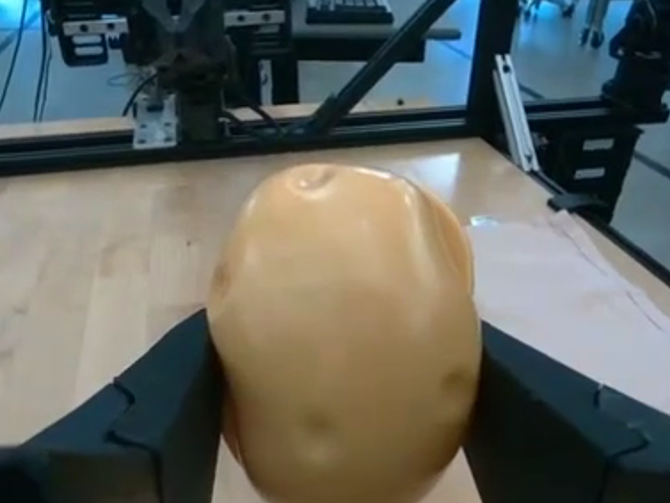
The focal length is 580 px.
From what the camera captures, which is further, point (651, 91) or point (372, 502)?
point (651, 91)

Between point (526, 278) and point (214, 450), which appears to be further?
point (526, 278)

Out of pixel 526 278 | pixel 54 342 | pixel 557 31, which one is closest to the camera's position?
pixel 54 342

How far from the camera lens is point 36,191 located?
23.92 inches

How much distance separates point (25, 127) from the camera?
74.9 cm

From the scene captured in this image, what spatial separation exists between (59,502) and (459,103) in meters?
0.836

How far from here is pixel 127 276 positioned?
0.482m

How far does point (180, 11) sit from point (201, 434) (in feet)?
1.342

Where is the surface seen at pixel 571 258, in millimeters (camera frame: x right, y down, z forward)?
(195, 6, 490)

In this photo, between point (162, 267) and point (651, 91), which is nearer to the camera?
point (162, 267)

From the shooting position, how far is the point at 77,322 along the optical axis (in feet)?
1.403

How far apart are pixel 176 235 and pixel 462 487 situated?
1.126 feet

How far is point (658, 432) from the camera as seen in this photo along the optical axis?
0.065 meters

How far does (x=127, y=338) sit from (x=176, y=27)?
228 mm

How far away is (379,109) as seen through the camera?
0.817 meters

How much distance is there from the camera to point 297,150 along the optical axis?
2.340ft

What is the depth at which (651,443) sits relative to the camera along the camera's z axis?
63mm

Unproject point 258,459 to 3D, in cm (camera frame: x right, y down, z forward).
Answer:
(-1.1, 3.0, 8.3)

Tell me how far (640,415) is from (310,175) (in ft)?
0.175

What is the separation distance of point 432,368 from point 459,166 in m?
0.635

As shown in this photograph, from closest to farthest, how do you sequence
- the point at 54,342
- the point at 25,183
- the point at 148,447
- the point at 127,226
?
the point at 148,447
the point at 54,342
the point at 127,226
the point at 25,183

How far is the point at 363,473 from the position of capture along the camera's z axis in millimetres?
79

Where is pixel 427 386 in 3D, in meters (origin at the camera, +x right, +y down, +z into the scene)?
(0.012, 0.018, 0.078)
